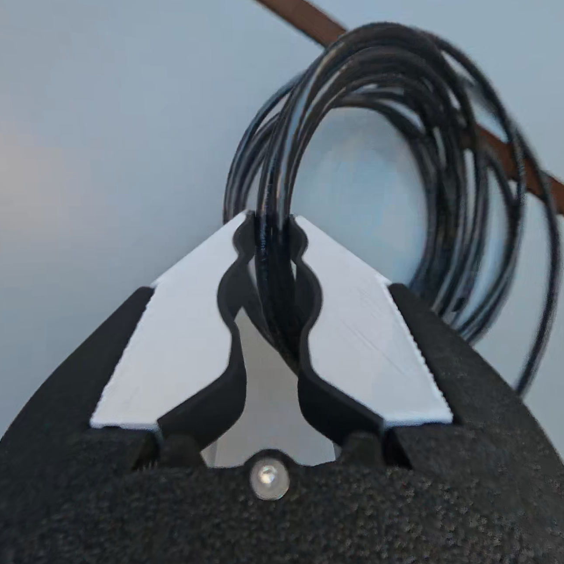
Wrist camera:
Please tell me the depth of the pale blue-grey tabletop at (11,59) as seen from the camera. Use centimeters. around 20.1 centimeters
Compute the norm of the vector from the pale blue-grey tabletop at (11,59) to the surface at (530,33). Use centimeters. around 34.4 centimeters
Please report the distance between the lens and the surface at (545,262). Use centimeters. around 26.6 centimeters
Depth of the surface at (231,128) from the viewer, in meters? around 0.224 meters
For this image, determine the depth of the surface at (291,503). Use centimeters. around 5.3 centimeters
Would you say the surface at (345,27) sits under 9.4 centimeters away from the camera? no
